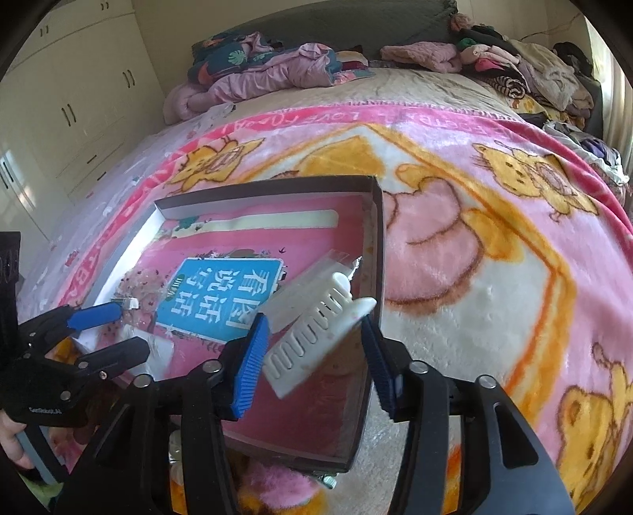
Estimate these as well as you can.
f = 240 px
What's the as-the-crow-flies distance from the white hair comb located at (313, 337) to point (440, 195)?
21.0 cm
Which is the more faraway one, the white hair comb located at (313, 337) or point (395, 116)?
point (395, 116)
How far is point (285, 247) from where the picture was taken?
22.4 cm
